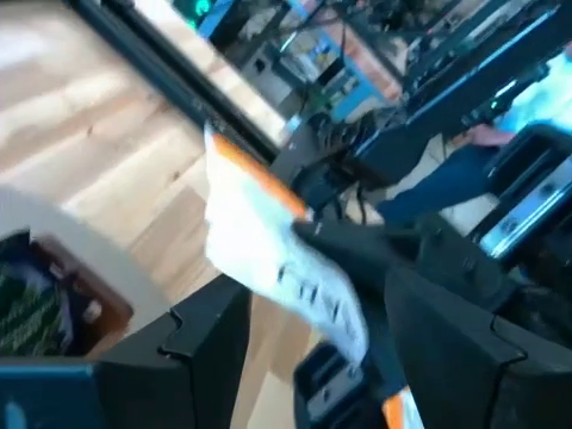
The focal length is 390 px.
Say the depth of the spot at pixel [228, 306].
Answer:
0.077 m
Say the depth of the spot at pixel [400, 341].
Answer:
0.095 m
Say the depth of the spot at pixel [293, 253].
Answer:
0.131 m
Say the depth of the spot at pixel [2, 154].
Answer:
0.298 m
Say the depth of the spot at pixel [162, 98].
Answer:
0.462 m
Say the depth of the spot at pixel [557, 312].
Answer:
0.148 m
